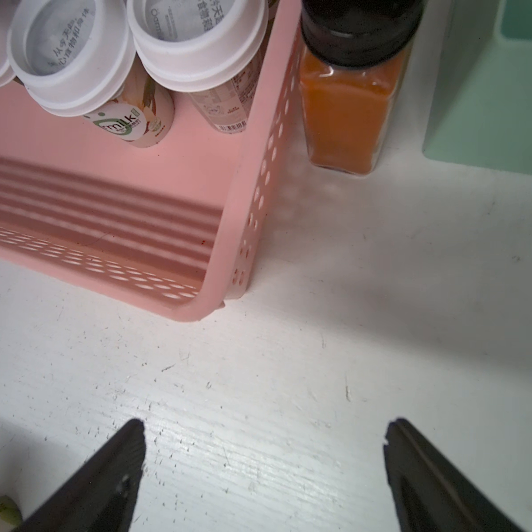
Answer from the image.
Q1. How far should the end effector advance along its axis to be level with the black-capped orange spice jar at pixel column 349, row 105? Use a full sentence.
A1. The black-capped orange spice jar at pixel column 349, row 105 lies ahead of the gripper tips, along the gripper axis, by 3.4 in.

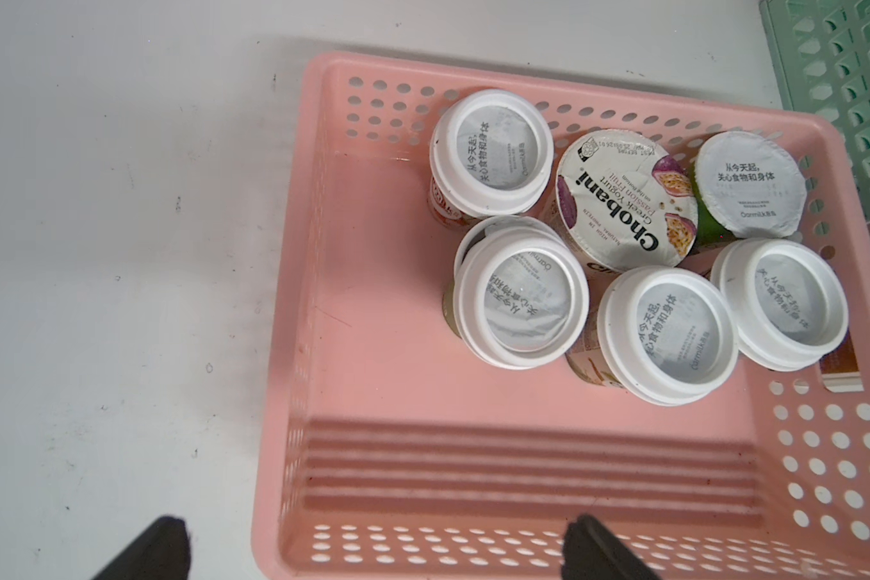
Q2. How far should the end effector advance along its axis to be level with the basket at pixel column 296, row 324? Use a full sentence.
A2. The basket at pixel column 296, row 324 lies ahead of the gripper tips, along the gripper axis, by 4.5 in.

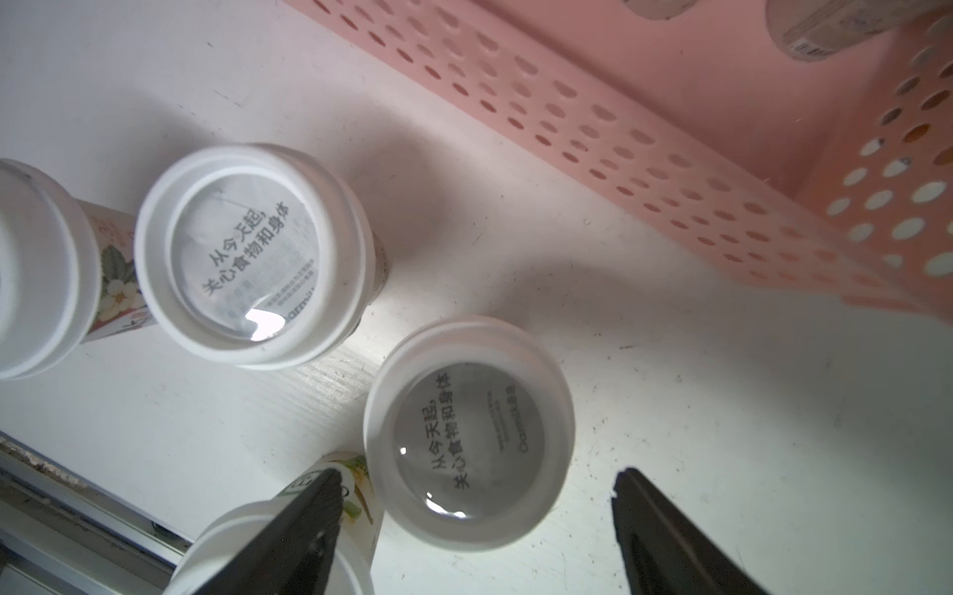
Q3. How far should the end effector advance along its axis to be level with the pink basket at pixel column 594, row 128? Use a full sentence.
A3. The pink basket at pixel column 594, row 128 lies ahead of the gripper tips, along the gripper axis, by 2.7 in.

